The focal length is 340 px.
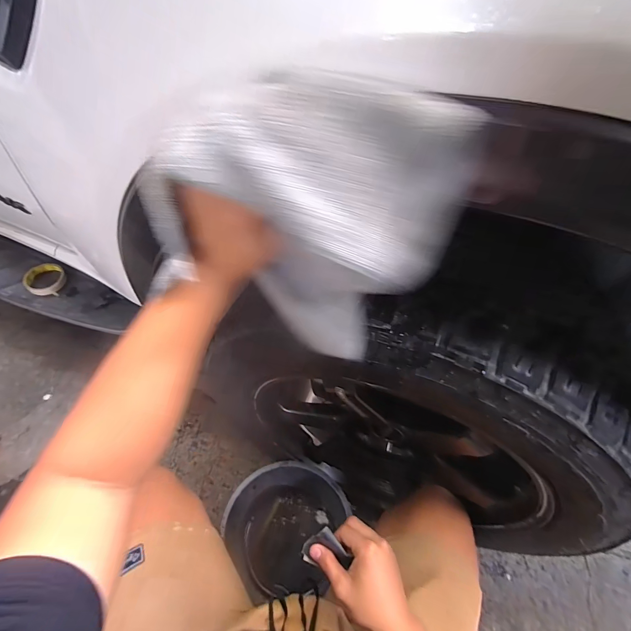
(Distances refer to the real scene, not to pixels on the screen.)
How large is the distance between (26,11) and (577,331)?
2.065 ft

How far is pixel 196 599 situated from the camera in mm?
534

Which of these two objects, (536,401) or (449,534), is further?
(449,534)

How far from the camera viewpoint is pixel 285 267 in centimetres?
34.8

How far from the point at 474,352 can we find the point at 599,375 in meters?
0.15

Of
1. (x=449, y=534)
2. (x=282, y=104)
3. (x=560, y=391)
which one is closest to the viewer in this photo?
(x=282, y=104)

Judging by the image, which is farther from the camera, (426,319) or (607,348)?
(607,348)

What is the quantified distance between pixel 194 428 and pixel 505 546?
2.730 ft

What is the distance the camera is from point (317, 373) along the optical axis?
0.53 m

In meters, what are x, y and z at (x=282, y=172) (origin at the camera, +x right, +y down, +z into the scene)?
(-0.022, -0.096, 0.231)

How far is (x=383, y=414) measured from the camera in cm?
60.4

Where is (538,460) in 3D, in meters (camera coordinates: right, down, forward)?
(0.270, 0.175, 0.416)

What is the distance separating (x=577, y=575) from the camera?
0.84 metres

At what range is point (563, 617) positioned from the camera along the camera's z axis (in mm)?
778

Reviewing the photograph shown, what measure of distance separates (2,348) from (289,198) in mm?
1410

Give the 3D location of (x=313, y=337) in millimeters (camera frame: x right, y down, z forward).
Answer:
(-2, 24, 373)

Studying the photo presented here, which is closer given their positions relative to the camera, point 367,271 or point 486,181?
point 367,271

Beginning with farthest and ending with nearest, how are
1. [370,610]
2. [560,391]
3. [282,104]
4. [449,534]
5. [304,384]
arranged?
[304,384], [449,534], [370,610], [560,391], [282,104]

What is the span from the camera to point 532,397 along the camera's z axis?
35.1 cm

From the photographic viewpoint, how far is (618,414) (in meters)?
0.36

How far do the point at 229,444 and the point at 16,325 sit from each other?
0.87 meters

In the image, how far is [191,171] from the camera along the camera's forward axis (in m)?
0.25

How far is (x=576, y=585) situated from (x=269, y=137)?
1.17 m
